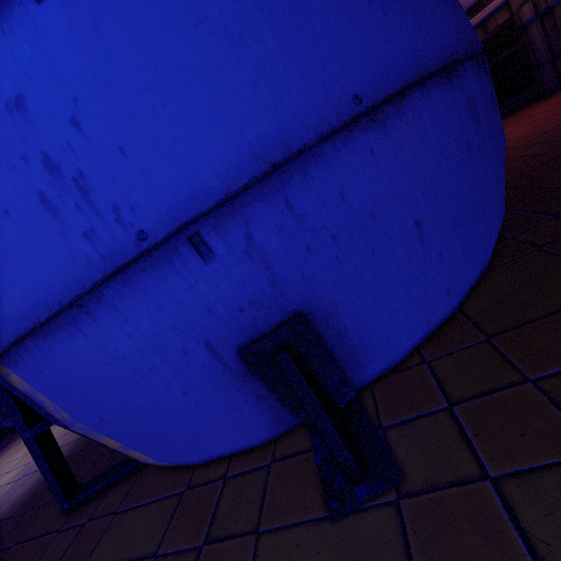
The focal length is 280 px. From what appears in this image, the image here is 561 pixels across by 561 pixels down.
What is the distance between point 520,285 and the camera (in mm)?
2270

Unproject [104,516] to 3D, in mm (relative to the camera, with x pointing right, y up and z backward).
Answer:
(-1685, -2265, -2689)

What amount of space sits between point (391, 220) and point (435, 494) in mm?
1469

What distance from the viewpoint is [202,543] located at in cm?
185

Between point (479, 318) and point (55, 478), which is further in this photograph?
point (55, 478)

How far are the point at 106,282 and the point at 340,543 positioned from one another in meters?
1.83

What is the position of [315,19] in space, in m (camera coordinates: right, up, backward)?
(0.19, 1.42, -1.52)

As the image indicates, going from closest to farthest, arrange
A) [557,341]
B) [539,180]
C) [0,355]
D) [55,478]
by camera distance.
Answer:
[557,341]
[0,355]
[55,478]
[539,180]

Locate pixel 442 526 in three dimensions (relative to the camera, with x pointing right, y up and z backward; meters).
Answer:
(0.72, -1.09, -1.25)

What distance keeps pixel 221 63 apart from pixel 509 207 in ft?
12.7

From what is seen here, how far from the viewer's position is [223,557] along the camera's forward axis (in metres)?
1.68

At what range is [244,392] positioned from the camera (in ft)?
6.31

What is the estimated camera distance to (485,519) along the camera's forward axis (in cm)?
119

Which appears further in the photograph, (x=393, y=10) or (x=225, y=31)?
(x=393, y=10)

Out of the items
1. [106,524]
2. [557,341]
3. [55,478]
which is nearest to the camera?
[557,341]

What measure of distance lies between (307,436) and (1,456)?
399 inches

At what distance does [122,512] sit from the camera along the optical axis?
2.60 m

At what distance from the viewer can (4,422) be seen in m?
10.1

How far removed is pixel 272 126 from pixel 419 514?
2045 mm

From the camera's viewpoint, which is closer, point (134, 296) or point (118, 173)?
point (118, 173)

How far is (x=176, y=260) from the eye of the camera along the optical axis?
4.99 ft

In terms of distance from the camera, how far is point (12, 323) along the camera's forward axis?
175cm

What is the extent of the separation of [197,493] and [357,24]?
135 inches
